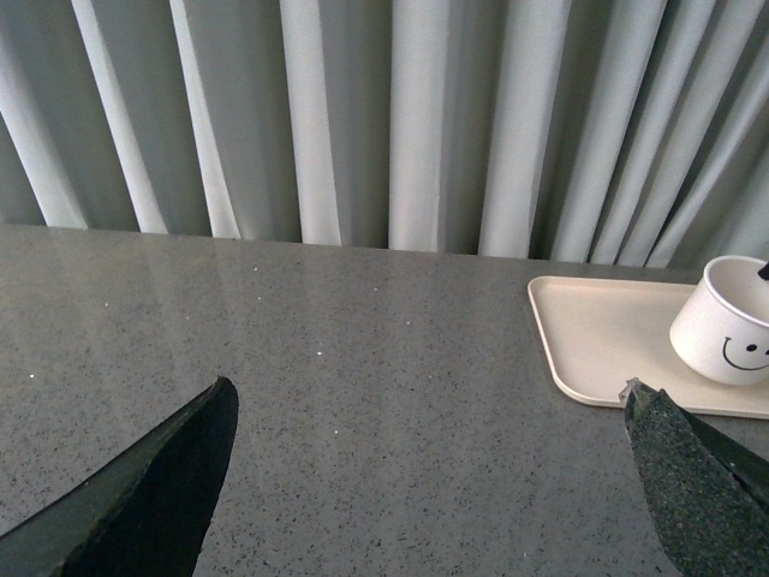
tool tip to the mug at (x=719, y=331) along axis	258 millimetres.
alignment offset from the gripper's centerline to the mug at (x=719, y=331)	Right 278 millimetres, then down 159 millimetres.
